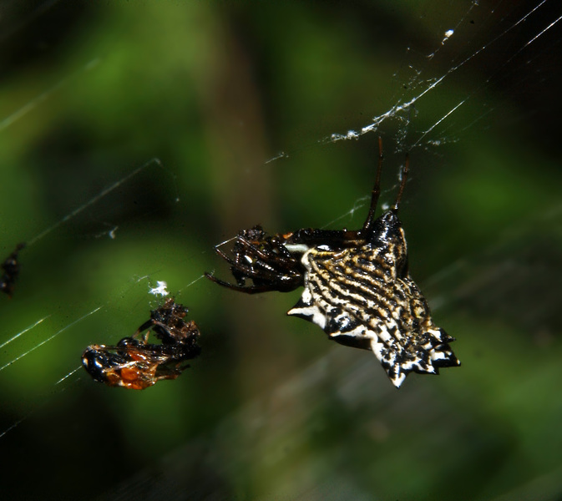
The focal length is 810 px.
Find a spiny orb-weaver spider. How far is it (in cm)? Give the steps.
Pixel: (351, 285)
Edge pixels: (243, 230), (458, 361)
Size in pixels = √((458 - 243)² + (361 - 230)²) = 252 px
Real size ≈ 1.1 cm
Distance from the camera = focal length × real size / size in pixels = 810 × 1.1 / 252 = 3.5 cm
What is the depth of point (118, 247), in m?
0.045
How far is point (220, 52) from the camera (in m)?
0.047
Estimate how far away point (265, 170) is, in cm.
4.8
